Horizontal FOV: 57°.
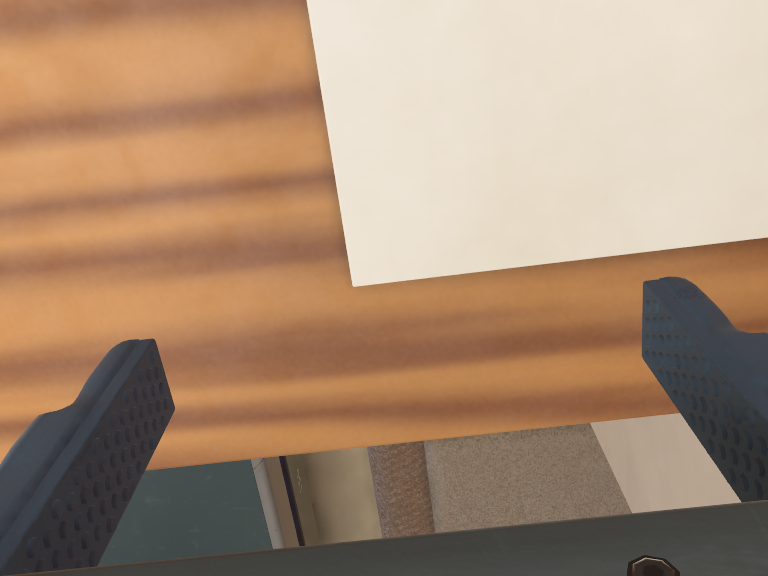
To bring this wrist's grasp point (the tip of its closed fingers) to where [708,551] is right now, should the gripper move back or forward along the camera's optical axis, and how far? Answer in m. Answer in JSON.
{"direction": "back", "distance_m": 0.096}

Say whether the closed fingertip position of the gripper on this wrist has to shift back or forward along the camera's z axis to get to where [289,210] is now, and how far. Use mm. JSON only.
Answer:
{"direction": "forward", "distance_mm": 141}

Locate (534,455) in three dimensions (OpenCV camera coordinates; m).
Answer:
(0.238, 0.265, 1.109)

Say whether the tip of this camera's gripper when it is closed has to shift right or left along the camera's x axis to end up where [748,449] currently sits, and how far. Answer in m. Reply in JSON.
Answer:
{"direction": "right", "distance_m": 0.055}

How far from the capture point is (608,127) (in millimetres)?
286

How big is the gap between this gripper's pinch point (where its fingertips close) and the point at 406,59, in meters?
0.153

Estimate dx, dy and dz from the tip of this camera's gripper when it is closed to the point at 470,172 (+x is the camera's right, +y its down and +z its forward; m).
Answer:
(0.033, -0.062, 0.130)

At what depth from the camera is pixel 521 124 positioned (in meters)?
0.286

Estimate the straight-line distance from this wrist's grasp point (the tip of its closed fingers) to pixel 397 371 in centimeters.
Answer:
17.5

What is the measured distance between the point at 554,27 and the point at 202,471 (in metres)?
0.876

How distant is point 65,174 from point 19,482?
21.4cm

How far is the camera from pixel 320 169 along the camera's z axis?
29.7cm

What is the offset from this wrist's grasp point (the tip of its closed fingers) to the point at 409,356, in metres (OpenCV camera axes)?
(0.008, 0.019, 0.170)

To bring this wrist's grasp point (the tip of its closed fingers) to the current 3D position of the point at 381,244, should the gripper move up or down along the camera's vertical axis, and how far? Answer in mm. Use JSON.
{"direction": "up", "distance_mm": 33}

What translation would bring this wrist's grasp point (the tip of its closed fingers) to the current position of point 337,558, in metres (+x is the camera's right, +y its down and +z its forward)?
(-0.008, 0.014, -0.090)

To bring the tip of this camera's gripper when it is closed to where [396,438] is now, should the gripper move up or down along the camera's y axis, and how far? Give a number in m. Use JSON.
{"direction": "down", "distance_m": 0.062}

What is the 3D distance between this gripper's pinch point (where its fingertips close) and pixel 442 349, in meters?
0.171

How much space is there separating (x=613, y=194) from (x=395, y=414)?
145 mm

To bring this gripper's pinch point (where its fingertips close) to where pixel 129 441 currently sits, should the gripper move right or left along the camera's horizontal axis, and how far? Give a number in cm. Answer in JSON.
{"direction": "left", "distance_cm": 5.5}

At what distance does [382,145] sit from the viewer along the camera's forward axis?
0.289 m
